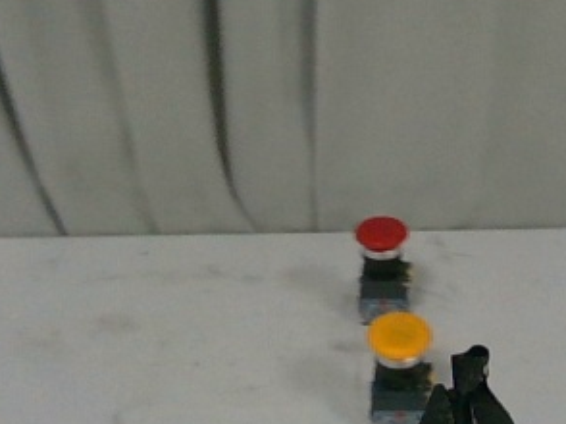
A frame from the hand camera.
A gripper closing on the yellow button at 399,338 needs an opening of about 3.6 cm.
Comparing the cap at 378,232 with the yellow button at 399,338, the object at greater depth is the cap.
